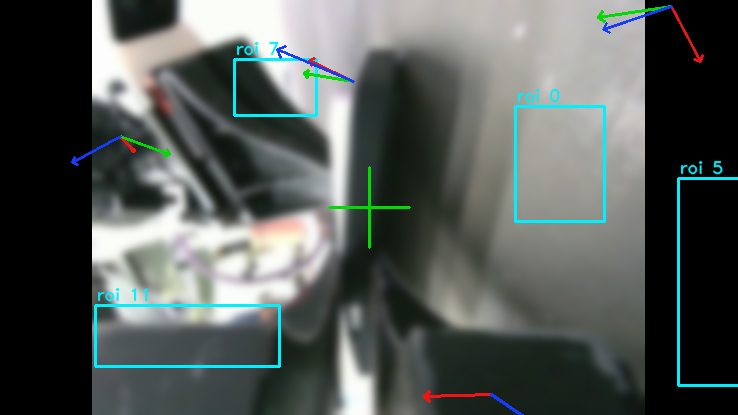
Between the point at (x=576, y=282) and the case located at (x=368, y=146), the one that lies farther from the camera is the case located at (x=368, y=146).
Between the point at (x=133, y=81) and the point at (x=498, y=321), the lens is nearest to the point at (x=498, y=321).
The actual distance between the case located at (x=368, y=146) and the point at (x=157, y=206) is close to 25.1 cm.
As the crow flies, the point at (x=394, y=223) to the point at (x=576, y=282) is 12.3 cm.
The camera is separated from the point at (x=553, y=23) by 7.0 cm.
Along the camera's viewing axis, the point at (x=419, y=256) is 16.9 cm out.
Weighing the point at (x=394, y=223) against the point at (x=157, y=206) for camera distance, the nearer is the point at (x=394, y=223).
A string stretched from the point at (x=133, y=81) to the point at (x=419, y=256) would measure 17.2 cm.
